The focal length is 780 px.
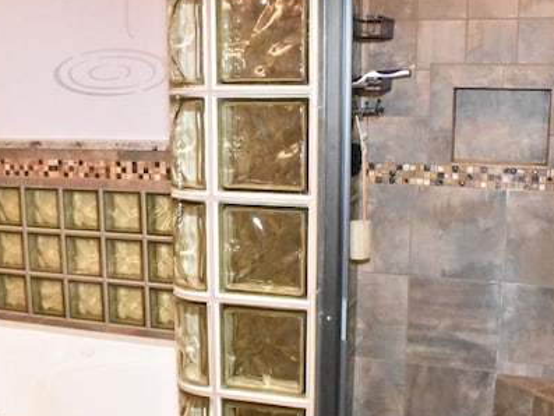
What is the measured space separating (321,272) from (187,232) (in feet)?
0.94

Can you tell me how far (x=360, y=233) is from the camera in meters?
1.65

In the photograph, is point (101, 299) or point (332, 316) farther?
point (101, 299)

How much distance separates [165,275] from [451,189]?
1.16m

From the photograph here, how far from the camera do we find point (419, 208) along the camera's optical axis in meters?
3.03

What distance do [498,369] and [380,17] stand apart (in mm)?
1418

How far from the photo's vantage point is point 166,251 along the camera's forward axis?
10.0 feet

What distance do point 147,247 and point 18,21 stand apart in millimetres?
1012

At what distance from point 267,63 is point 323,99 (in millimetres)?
128

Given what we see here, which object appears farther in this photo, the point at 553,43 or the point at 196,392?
the point at 553,43

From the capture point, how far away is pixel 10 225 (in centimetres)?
326

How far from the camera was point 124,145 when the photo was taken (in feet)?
9.89

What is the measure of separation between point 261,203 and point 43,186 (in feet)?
6.36

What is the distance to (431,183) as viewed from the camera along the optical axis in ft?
9.86

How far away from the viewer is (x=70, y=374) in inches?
121

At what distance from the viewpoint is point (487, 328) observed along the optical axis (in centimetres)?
301

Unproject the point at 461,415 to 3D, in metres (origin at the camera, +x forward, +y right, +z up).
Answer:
(3.06, 0.74, -0.83)

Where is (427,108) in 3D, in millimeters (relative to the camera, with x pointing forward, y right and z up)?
(2979, 573, 378)

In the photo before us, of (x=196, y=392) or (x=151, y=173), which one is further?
(x=151, y=173)

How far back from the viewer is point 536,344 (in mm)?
2960

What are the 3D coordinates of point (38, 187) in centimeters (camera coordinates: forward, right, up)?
(318, -96, 8)
